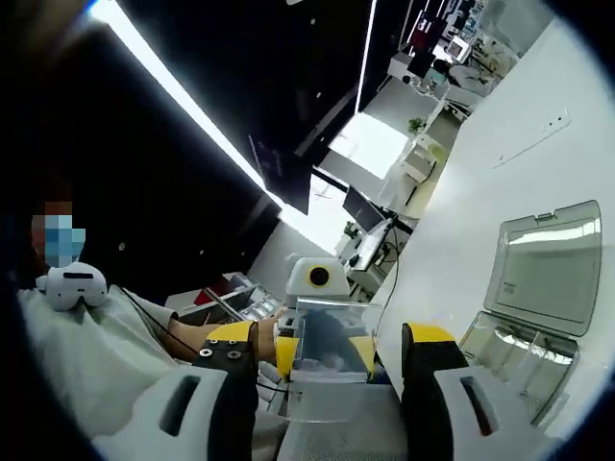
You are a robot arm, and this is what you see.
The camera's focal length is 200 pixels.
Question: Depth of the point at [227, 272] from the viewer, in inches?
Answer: 141.7 inches.

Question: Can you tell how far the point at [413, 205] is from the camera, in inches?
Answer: 160.4 inches.

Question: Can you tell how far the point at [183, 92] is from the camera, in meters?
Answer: 0.854 meters.

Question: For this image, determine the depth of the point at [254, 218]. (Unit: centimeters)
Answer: 364.8 centimeters.

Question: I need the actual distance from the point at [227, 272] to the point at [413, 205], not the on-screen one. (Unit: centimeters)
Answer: 411.2 centimeters.

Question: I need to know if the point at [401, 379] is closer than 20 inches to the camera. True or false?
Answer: True.

